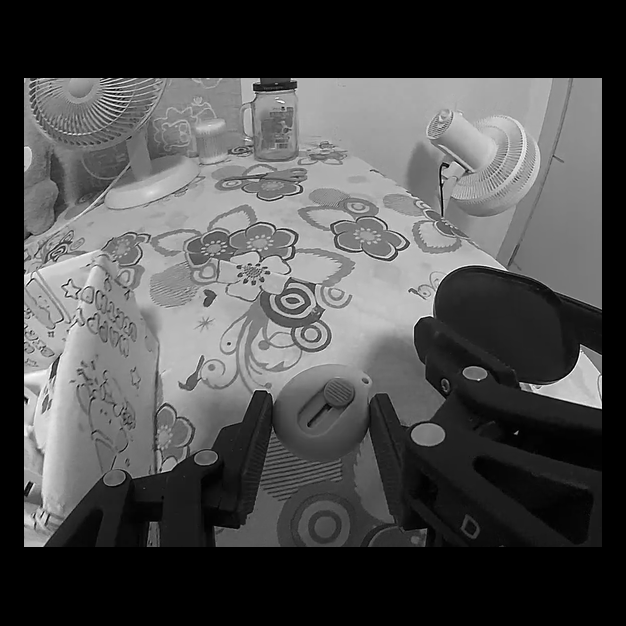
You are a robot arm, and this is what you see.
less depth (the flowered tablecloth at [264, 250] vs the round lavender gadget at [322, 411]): The round lavender gadget.
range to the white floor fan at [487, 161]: 23.0 inches.
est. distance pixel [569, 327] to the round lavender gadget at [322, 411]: 4.7 inches.
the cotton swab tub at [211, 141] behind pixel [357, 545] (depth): 13.1 inches.
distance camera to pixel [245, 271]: 11.0 inches.
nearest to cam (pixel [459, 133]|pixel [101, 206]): Pixel [101, 206].
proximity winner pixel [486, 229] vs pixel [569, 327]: Pixel [569, 327].
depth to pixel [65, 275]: 5.8 inches.
